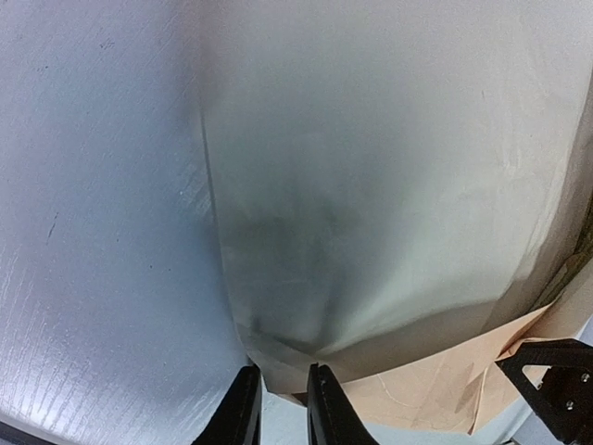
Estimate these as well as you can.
**Question:** Which one is less deep in the scene, the spot at pixel <305, 244> or the spot at pixel <522, 304>?
**Answer:** the spot at pixel <305, 244>

**Question:** Of the spot at pixel <372, 19> and the spot at pixel <298, 418>, which has the smaller depth?
**Answer:** the spot at pixel <372, 19>

**Question:** Estimate the distance between the camera and the spot at pixel <476, 132>. Use centimetres.
**Answer:** 11.2 centimeters

**Question:** Need depth of the spot at pixel <23, 327> from the camera. Use centimetres.
**Answer:** 6.4 centimeters

**Question:** Where along the depth axis is the spot at pixel <292, 194>, counting from the camera in centimetres?
**Answer:** 8.6 centimeters

**Question:** I'd like to know the distance between the spot at pixel <305, 244> and the spot at pixel <23, 327>. Use centimetres.
**Answer:** 8.8 centimeters

**Question:** How far is the spot at pixel <292, 194> from the spot at pixel <372, 19> in centimetres?
**Answer:** 5.9 centimeters

